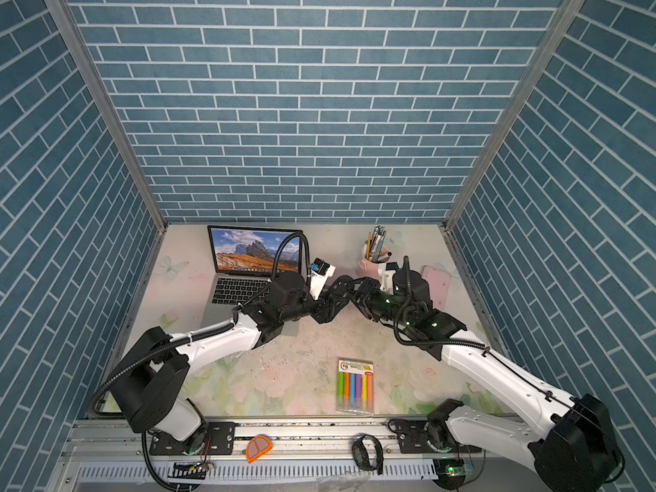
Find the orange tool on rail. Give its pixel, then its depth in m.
(260, 445), 0.713 m
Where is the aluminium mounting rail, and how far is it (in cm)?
(313, 449), 74.5 cm
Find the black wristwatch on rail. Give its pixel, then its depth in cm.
(358, 449), 70.4 cm
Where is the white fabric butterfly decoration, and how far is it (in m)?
(166, 261), 1.116 m
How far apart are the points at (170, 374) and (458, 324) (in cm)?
51.8
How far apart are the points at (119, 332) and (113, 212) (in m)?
0.390
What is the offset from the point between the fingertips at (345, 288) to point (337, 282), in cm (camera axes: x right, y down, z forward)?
-2.2, -1.4, 0.3
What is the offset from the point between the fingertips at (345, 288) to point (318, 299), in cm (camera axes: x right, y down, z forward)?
-7.8, 1.6, -8.1
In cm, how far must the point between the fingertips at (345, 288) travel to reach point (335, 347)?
22.5
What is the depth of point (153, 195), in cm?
115.3
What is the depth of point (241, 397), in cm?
81.9
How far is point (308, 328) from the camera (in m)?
0.949
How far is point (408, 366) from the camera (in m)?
0.872
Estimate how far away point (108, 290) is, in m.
0.920
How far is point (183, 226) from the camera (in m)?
1.274
